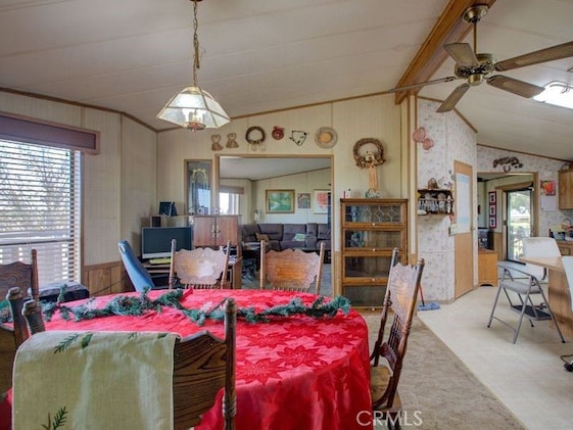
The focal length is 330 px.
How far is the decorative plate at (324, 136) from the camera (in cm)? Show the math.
Endpoints: (314, 137), (337, 137)
True size ≈ 31.9 cm
Size in pixels = 337 − 314 = 23 px
Depth = focal length × true size / size in pixels = 330 × 31.9 / 23 = 457.7 cm
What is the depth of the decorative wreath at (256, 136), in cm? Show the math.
Endpoints: (244, 135), (266, 135)
True size ≈ 29.1 cm
Size in pixels = 266 − 244 = 22 px
Depth = focal length × true size / size in pixels = 330 × 29.1 / 22 = 436.5 cm
